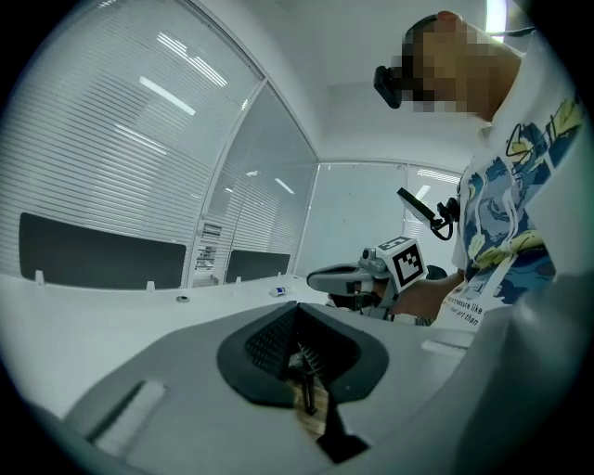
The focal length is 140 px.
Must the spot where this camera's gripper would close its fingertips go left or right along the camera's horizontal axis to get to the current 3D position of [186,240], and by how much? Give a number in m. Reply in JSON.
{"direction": "left", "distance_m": 0.588}

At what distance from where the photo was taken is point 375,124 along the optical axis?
1.532 m

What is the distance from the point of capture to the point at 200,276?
2.363 ft

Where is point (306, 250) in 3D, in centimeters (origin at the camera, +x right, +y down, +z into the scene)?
(13.3, 19.5, 173.1)

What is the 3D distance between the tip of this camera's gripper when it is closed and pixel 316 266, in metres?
1.589

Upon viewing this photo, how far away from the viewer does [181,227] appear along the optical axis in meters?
0.598

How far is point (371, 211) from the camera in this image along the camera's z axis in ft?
4.721

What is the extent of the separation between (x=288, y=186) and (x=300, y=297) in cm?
101.4

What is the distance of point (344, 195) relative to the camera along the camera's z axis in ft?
5.279

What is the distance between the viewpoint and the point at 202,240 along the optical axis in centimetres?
71.4

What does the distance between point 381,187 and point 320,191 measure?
748 mm

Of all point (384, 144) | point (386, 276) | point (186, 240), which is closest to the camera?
point (386, 276)

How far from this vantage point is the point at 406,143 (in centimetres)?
132.0

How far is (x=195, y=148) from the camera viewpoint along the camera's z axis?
574mm

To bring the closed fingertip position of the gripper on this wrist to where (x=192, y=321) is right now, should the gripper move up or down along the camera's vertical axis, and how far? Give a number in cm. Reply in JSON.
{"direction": "down", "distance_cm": 29.0}

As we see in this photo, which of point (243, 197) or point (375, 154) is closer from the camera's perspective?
point (243, 197)

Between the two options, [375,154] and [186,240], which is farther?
[375,154]

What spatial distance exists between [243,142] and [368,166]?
1442 millimetres

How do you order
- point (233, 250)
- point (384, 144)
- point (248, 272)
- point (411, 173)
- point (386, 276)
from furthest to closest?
1. point (384, 144)
2. point (411, 173)
3. point (248, 272)
4. point (233, 250)
5. point (386, 276)

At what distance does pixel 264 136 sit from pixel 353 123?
1.587 meters

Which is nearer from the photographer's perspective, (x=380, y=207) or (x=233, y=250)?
(x=233, y=250)

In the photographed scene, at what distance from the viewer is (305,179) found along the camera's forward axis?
1.622 m

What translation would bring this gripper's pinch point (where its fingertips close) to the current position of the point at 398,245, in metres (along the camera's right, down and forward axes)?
(0.148, -0.037, 0.075)

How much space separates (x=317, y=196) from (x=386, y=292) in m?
1.701

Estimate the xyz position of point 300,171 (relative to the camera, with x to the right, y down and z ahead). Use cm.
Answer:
(4.6, -70.6, 148.0)

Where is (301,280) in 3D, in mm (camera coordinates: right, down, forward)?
(56, 509, 1492)

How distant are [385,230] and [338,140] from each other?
141.1cm
